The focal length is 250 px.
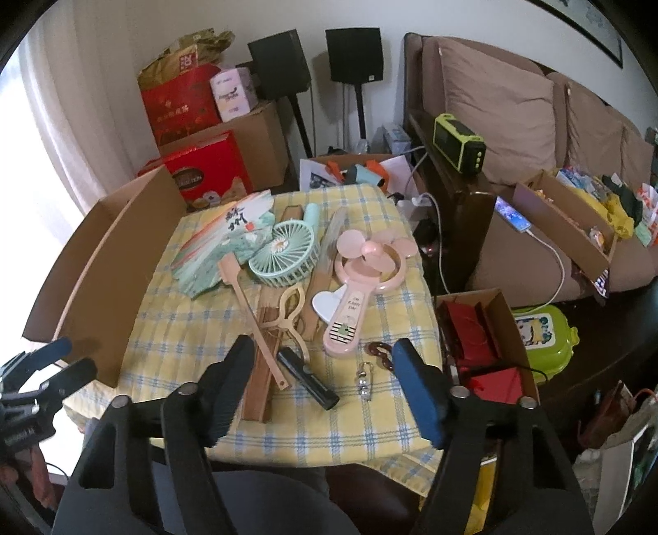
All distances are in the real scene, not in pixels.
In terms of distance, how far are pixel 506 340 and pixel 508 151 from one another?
0.629 metres

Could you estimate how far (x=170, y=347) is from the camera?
262mm

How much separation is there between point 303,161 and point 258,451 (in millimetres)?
758

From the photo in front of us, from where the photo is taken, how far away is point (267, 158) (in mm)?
725

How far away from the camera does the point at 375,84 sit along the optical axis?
83.8 cm

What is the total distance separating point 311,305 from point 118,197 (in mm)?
520

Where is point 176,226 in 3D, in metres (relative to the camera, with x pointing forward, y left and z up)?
(0.430, 0.286, 0.091)

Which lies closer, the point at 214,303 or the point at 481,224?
the point at 214,303

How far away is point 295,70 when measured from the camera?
1.929ft

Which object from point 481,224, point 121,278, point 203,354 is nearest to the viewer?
point 203,354

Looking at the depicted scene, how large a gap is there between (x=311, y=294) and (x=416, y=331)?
12.2cm

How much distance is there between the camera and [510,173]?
0.638 metres

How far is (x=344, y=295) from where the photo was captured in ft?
0.858

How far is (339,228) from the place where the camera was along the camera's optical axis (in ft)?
1.106

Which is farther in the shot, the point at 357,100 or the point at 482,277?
the point at 357,100

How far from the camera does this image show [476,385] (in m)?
0.383

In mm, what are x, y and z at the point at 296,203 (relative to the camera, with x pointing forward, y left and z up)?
(411, 45, 115)

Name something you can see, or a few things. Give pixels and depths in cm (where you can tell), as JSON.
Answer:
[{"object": "brown sofa", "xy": [514, 124], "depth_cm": 56.6}, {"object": "green radio", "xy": [459, 142], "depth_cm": 41.0}, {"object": "pink handheld fan", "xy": [358, 284], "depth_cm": 26.7}, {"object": "yellow checked tablecloth", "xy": [181, 329], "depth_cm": 27.8}, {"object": "painted paper fan", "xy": [218, 243]}, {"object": "small metal keychain", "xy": [364, 383], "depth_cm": 21.5}]
